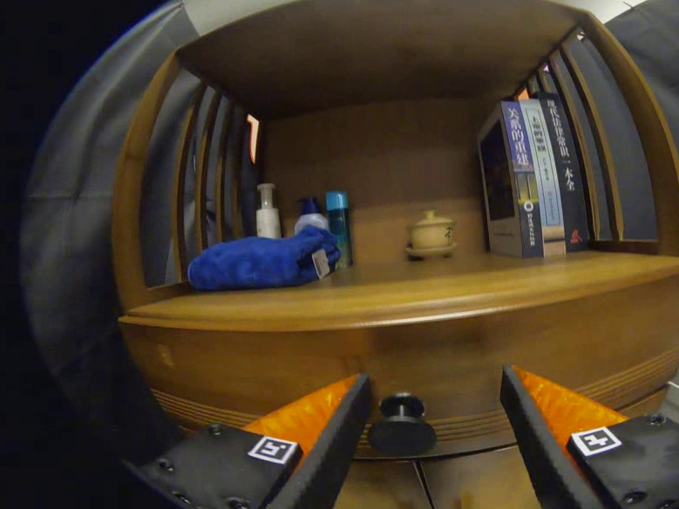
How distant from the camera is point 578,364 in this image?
5.12 inches

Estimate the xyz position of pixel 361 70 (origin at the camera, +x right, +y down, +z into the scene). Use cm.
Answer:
(0.5, -38.2, 42.1)

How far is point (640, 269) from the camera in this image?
0.420ft

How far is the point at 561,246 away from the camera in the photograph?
29.8cm

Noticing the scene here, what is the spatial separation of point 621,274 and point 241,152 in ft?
2.059

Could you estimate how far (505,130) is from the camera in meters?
0.318

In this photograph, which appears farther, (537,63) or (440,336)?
(537,63)

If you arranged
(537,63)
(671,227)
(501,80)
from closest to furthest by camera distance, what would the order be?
(671,227) < (537,63) < (501,80)

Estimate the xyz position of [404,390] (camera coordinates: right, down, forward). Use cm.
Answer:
(3.5, 9.7, 15.6)

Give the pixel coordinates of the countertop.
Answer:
[407, 291]

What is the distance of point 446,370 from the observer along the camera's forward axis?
0.151 meters

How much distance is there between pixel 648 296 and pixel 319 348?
24.7 centimetres

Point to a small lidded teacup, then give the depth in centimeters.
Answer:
(431, 234), 45.7 centimeters

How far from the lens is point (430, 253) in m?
0.459

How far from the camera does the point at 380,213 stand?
22.51 inches

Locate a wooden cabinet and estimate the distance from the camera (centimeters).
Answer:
[407,347], 15.7 centimeters

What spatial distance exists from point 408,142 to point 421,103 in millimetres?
122

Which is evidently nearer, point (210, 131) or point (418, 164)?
point (210, 131)

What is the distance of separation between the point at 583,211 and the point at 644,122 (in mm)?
189

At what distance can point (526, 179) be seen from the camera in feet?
1.013

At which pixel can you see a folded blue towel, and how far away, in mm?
[263, 261], 331 mm
